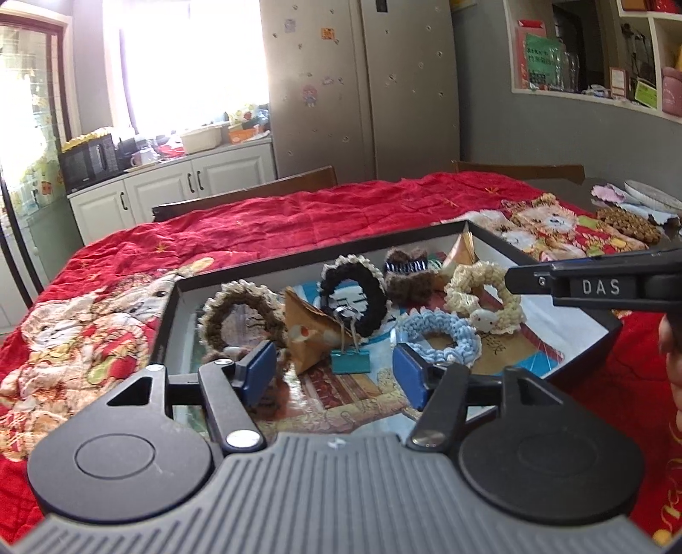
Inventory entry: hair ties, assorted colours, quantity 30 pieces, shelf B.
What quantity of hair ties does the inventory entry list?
The entry lists 30 pieces.
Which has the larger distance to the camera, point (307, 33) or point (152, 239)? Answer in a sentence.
Point (307, 33) is further.
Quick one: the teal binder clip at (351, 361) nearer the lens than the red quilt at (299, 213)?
Yes
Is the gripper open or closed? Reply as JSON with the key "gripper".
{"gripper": "open"}
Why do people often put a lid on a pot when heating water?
A lid keeps the heat in, so the water boils sooner.
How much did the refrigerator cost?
Can't tell from the photo
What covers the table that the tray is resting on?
A red patterned quilted cloth
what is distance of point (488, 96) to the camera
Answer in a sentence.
Point (488, 96) sits about 1204 mm away.
